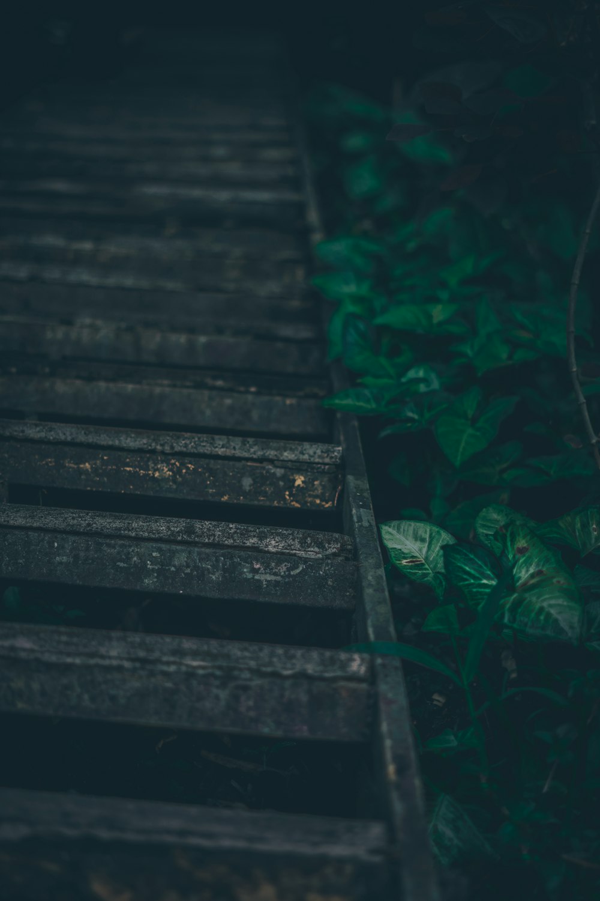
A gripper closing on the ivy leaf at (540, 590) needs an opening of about seven centimetres.
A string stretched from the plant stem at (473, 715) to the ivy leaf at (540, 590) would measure thirteen centimetres.
